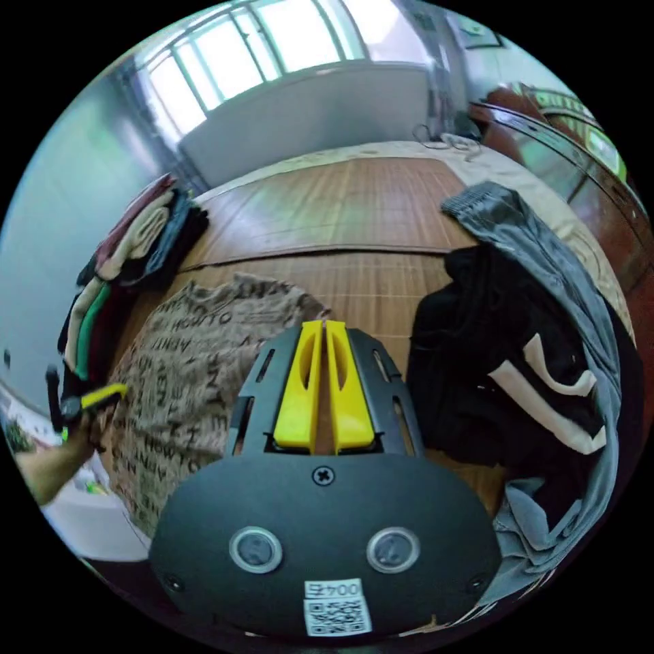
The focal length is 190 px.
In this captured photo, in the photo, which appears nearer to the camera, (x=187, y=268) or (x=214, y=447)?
(x=214, y=447)

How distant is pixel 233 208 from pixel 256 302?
2.068 ft

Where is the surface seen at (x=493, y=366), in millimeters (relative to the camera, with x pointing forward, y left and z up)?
(170, -190, -39)

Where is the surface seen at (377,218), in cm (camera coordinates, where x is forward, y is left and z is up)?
(41.4, -12.1, 28.3)

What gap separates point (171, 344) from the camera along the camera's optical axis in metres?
0.37

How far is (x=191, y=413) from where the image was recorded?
0.28 m

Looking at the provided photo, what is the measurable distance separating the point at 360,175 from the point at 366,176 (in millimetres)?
28

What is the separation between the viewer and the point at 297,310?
0.32m

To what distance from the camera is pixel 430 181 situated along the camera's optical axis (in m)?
0.48

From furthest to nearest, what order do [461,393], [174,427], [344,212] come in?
1. [344,212]
2. [174,427]
3. [461,393]

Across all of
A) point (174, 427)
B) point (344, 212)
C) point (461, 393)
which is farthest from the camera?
point (344, 212)

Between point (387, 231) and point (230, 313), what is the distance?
1.273 ft

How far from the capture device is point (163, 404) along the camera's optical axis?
30.0 centimetres

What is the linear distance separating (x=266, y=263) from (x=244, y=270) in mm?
63

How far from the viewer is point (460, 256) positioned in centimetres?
26.5

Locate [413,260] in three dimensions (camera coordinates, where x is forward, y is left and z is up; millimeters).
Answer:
(337, -166, 141)

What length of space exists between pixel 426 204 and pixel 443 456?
1.879ft

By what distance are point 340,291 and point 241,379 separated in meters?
0.23

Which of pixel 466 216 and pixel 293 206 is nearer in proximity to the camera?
pixel 466 216

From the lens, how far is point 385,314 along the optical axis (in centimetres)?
30.1

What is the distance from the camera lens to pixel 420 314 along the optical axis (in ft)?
0.88

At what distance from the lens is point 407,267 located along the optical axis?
0.33m

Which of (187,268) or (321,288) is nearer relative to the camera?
(321,288)
